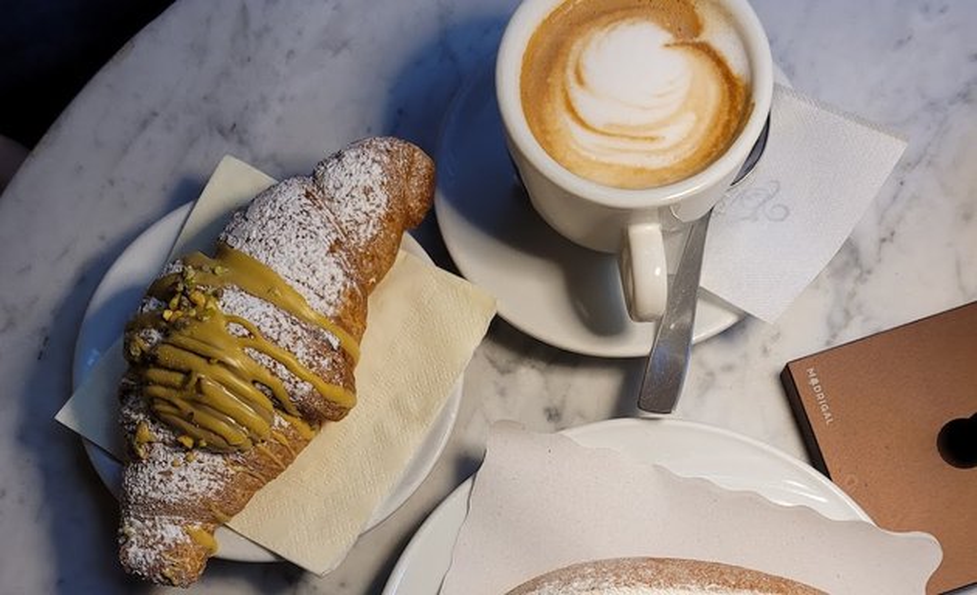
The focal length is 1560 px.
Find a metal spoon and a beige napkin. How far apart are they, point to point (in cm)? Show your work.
Metal spoon: at (684, 310), depth ≈ 62.5 cm
Beige napkin: at (383, 409), depth ≈ 62.2 cm
Offset across the image ≈ 12.7 cm
Depth offset = 62.5 - 62.2 = 0.3 cm
Total distance = sqrt(offset across the image^2 + depth offset^2) = sqrt(12.7^2 + 0.3^2) = 12.7 cm
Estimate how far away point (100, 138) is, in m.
0.696
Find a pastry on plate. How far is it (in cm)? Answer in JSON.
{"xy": [256, 349], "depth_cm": 59.0}
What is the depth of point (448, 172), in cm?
65.9
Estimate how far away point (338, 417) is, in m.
0.611
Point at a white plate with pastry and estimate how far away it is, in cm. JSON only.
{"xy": [126, 304], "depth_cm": 64.1}
